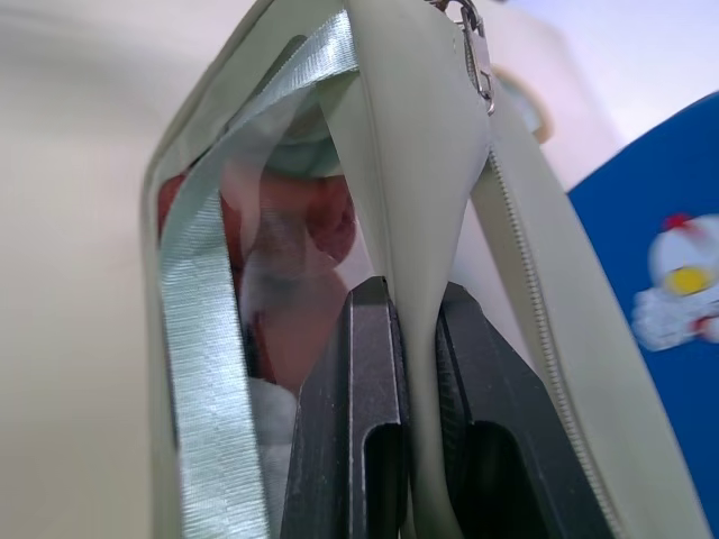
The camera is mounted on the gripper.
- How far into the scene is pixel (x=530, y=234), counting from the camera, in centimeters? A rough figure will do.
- 9cm.
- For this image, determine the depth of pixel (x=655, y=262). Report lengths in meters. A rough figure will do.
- 0.33m.
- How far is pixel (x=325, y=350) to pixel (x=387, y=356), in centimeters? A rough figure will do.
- 1cm.
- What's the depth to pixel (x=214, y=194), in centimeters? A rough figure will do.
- 13cm.
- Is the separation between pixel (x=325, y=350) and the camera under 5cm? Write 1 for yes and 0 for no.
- 0
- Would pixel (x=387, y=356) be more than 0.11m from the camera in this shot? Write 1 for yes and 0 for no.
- 0
